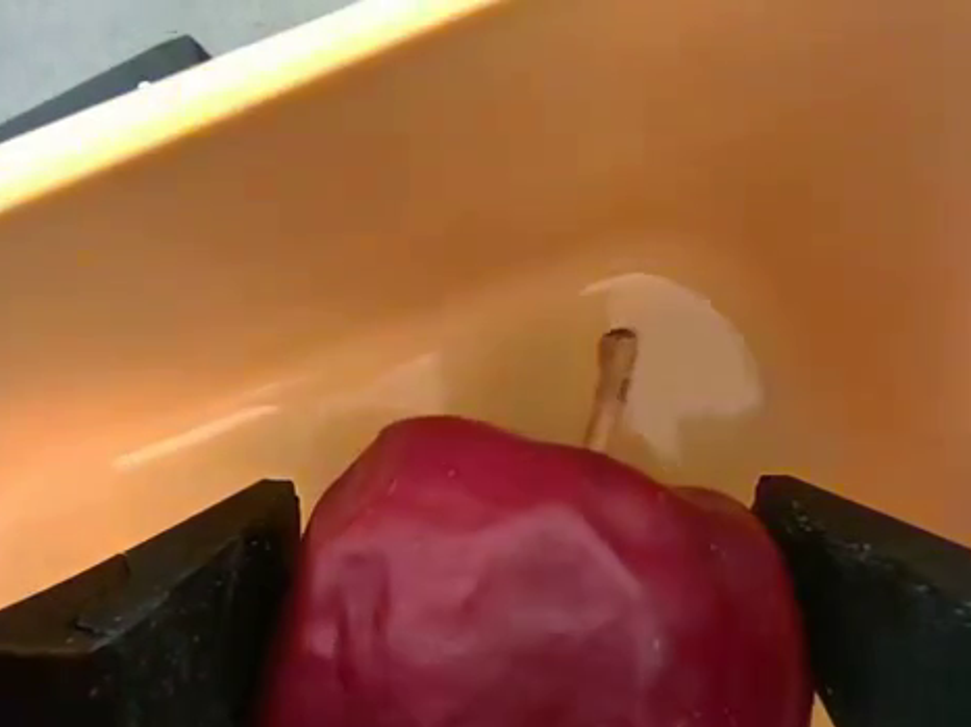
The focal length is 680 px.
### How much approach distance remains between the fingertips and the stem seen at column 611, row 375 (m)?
0.022

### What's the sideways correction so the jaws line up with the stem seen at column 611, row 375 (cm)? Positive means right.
+1.5

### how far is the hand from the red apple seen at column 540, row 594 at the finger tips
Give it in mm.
34

